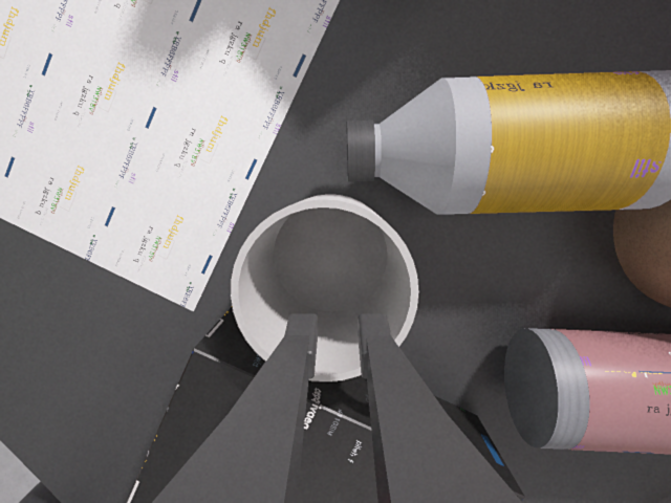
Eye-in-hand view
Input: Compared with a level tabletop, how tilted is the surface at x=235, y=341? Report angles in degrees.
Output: 90
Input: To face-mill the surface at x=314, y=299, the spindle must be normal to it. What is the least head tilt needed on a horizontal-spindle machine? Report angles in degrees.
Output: 90
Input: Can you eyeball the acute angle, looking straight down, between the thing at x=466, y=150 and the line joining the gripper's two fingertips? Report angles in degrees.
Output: 2
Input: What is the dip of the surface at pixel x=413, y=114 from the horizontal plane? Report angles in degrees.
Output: 51
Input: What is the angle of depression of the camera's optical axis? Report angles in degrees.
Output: 80
